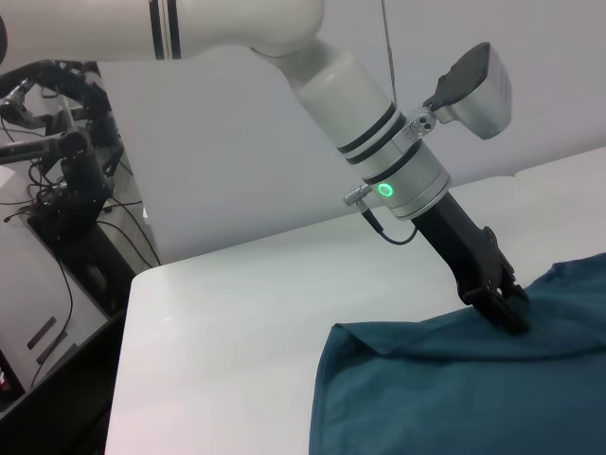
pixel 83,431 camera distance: 720 millimeters
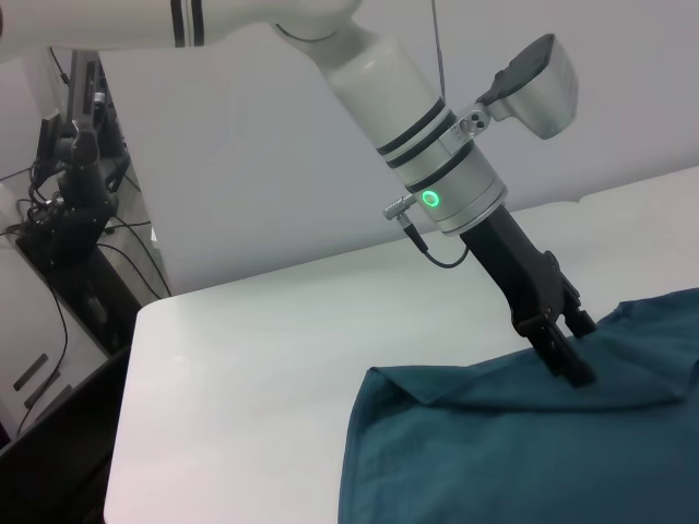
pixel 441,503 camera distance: 441 millimeters
